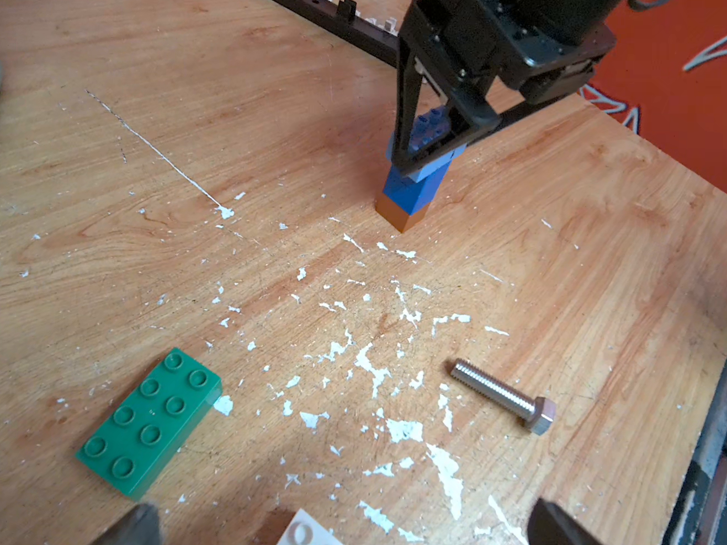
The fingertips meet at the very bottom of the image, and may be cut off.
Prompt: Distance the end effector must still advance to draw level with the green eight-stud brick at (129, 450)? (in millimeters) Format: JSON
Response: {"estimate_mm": 65}

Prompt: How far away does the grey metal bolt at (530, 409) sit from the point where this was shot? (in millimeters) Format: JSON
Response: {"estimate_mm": 234}

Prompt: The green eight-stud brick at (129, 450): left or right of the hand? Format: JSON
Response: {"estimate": "left"}

